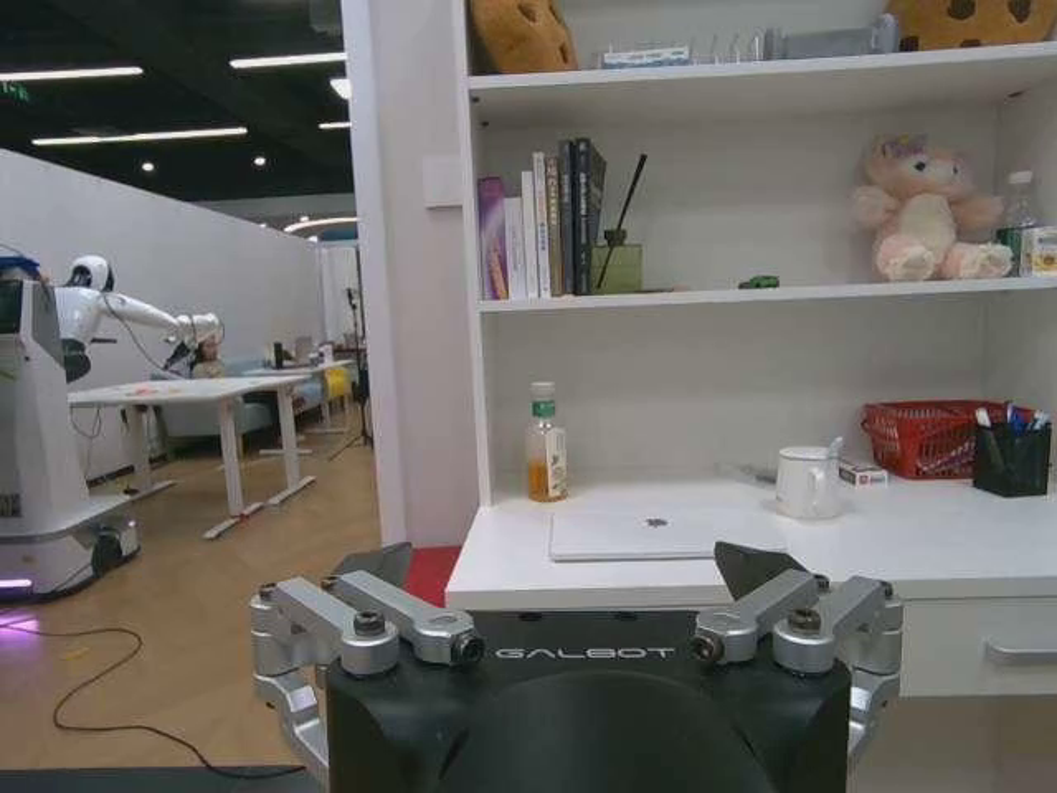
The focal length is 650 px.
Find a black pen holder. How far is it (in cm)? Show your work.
Position in the image: (1011, 466)
Edges: (1010, 496), (1013, 432)
Apparent span = sqrt((1013 - 1010)**2 + (496 - 432)**2) = 64 px
Real span ~ 10.3 cm
Distance from the camera = focal length * real span / apparent span = 650 * 10.3 / 64 = 104.6 cm
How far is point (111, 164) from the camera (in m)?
5.955
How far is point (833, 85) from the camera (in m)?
1.051
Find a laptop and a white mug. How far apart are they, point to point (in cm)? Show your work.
Laptop: at (582, 536), depth ~ 93.1 cm
White mug: at (810, 479), depth ~ 95.6 cm
Gap across the image ~ 34.6 cm
Depth gap = 95.6 - 93.1 = 2.5 cm
Total distance = sqrt(gap across the image**2 + depth gap**2) = sqrt(34.6**2 + 2.5**2) = 34.7 cm
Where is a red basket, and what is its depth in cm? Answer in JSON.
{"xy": [922, 438], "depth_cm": 112.6}
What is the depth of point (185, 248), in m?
5.335
